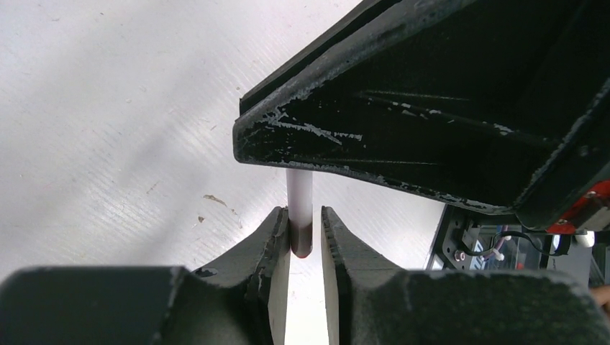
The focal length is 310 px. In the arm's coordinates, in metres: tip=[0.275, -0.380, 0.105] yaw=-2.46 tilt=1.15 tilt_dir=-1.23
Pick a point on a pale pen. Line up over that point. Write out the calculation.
Pale pen: pixel (300, 190)
Spot straight below the gripper: (305, 213)
Gap right in the picture: about -0.024 m
Gap up in the picture: about 0.007 m
Picture right, in the arm's axes = (cos(yaw), sin(yaw)) = (cos(-2.46), sin(-2.46)) = (-0.777, -0.630)
Picture up, in the arm's axes = (-sin(yaw), cos(yaw)) = (0.630, -0.777)
Move = gap right * picture right + gap up * picture up = -0.024 * (-0.777, -0.630) + 0.007 * (0.630, -0.777) = (0.023, 0.010) m
Target = tip + move = (0.275, -0.380) + (0.023, 0.010) = (0.298, -0.370) m
Length of the move = sqrt(0.023^2 + 0.010^2) = 0.025 m
Already lined up (within 0.02 m)? 0.025 >= 0.02, so no
